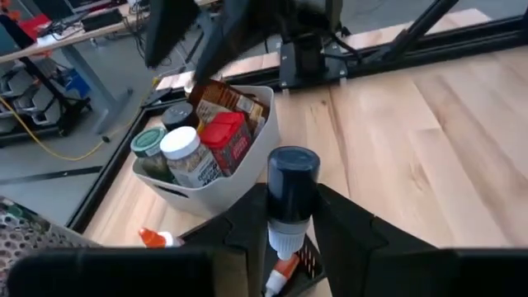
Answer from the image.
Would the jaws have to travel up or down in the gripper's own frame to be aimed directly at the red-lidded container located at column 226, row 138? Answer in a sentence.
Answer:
In the tool frame, the vertical direction toward the red-lidded container located at column 226, row 138 is down.
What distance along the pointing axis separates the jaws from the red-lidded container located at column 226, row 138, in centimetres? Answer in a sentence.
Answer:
Along the tool axis, the red-lidded container located at column 226, row 138 sits beyond the tool tip by 22.3 centimetres.
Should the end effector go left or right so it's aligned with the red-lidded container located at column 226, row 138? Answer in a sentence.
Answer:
To center on the red-lidded container located at column 226, row 138, the arm must translate left.
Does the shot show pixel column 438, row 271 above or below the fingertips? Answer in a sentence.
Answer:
Pixel column 438, row 271 appears below the fingertips in the shot.
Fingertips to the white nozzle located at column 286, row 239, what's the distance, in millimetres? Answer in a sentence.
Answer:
The Euclidean distance from the gripper fingertips to the white nozzle located at column 286, row 239 is 17 millimetres.
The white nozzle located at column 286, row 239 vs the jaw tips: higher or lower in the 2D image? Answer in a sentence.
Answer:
The white nozzle located at column 286, row 239 is lower in the 2D image.
